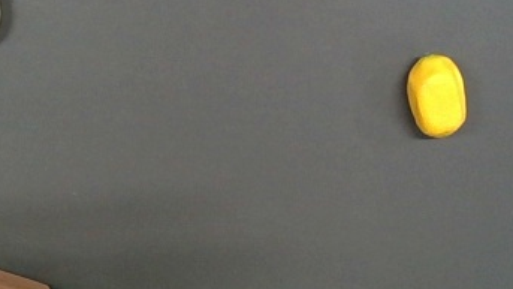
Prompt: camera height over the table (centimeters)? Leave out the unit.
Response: 57.6

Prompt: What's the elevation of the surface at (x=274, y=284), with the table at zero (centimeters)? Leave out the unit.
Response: 0.0

